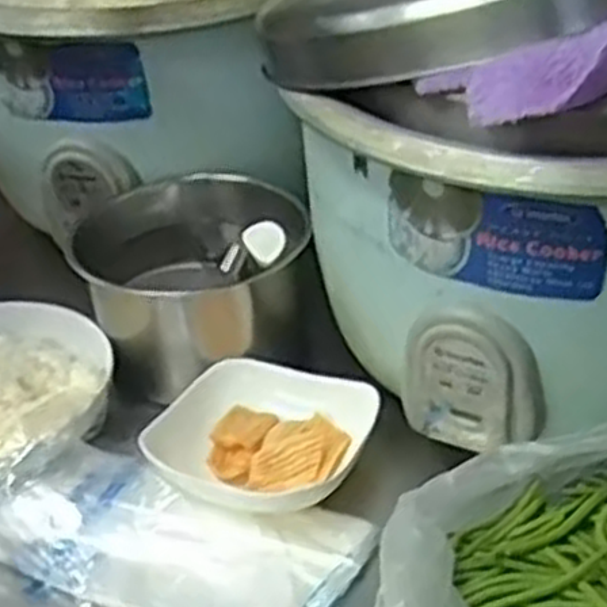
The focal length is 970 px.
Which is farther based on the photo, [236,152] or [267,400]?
[236,152]

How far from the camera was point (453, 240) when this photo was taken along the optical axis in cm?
61.3

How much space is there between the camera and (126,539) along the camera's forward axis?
68.5 centimetres

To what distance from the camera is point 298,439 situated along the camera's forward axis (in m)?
0.71

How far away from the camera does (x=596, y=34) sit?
53.8cm

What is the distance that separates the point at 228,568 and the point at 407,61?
35.8 cm

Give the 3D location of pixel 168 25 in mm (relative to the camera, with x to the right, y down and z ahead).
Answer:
(-109, -229, 848)

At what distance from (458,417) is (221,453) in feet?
0.60

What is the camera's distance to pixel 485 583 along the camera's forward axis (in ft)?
1.86

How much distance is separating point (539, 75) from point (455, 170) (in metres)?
0.07

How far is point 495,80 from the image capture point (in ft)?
1.82

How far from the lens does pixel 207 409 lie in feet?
2.49

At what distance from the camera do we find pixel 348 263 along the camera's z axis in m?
0.71

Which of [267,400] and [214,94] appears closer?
[267,400]

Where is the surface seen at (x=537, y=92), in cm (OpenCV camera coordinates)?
(13.2, -11.8, 54.7)

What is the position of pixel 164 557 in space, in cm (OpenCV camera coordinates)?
(-9.5, 17.5, 67.1)

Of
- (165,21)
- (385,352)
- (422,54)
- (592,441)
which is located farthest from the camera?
(165,21)

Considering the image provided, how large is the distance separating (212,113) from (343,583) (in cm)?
44.9

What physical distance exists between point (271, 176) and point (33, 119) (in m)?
0.21

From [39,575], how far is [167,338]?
0.22 meters

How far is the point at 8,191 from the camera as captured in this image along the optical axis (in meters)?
1.02

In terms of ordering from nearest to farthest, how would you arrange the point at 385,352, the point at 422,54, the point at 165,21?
the point at 422,54
the point at 385,352
the point at 165,21

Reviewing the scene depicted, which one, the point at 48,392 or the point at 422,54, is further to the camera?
the point at 48,392
